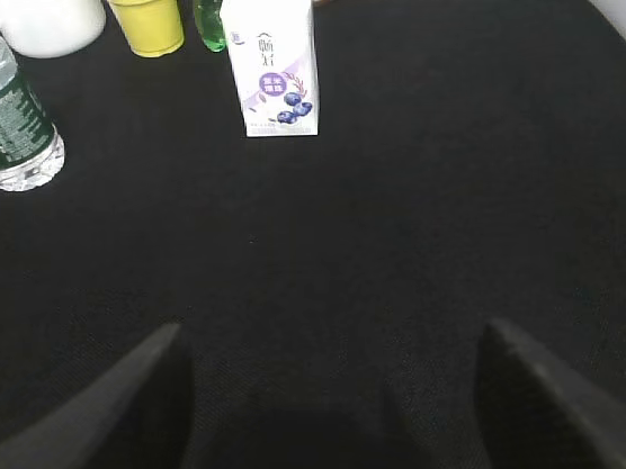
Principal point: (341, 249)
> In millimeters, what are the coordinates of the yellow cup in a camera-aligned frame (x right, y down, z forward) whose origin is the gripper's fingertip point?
(-154, -206, 326)
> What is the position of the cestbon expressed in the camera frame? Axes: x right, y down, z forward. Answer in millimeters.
(-204, -71, 344)
